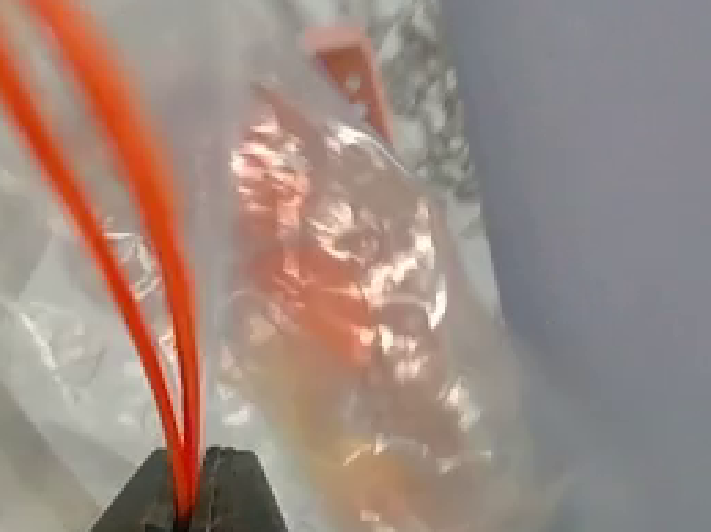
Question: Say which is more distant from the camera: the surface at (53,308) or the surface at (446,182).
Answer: surface at (446,182)

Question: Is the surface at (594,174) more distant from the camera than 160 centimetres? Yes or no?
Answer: No

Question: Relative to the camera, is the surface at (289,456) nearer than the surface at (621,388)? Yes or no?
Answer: Yes

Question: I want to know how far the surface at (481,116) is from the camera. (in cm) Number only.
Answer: 88.5

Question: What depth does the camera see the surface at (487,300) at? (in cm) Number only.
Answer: 84.9

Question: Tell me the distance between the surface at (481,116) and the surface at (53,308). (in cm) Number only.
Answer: 49.8

